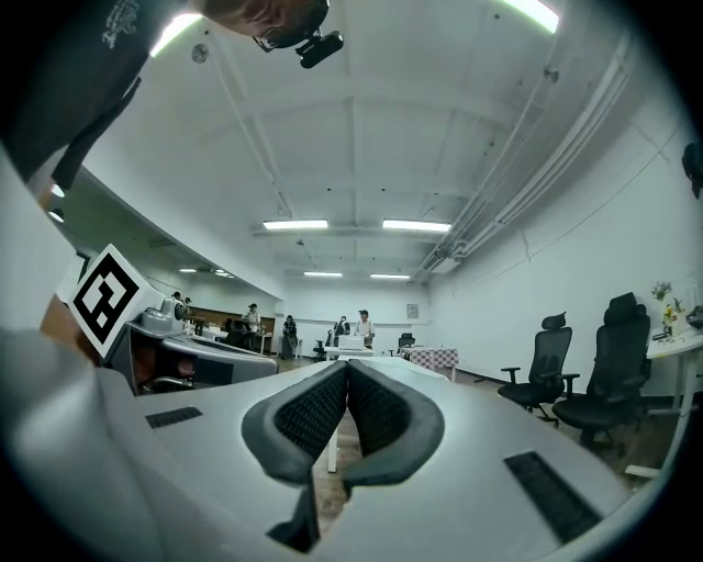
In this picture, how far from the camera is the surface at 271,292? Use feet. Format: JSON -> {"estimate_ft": 17.7}
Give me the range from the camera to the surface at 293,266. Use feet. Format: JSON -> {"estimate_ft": 18.9}
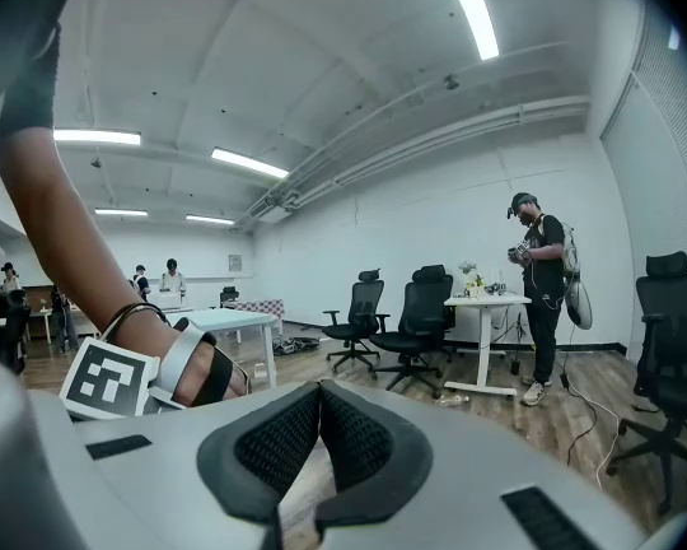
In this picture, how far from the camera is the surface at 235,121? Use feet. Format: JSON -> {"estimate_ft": 7.8}
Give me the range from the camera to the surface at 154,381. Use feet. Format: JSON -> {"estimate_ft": 0.3}
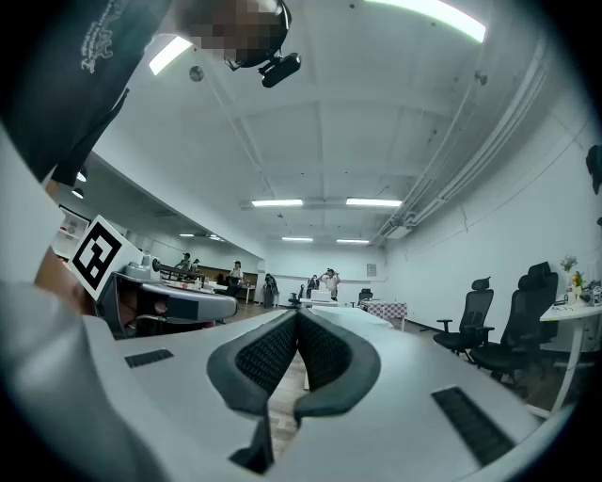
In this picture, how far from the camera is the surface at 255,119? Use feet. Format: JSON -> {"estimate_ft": 7.1}
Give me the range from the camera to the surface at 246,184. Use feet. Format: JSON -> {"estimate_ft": 12.5}
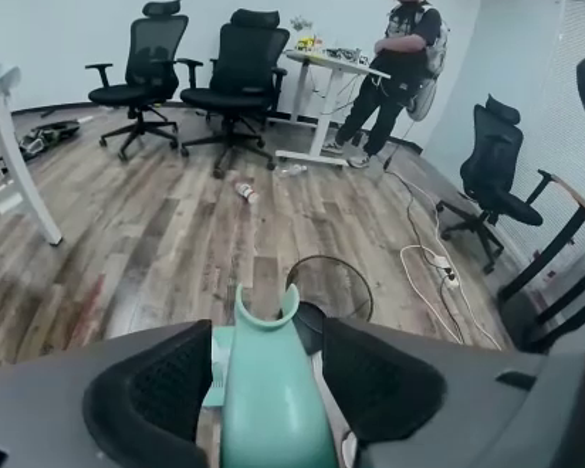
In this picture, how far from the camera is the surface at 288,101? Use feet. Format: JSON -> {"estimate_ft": 7.4}
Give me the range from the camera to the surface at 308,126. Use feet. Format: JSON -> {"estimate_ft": 7.8}
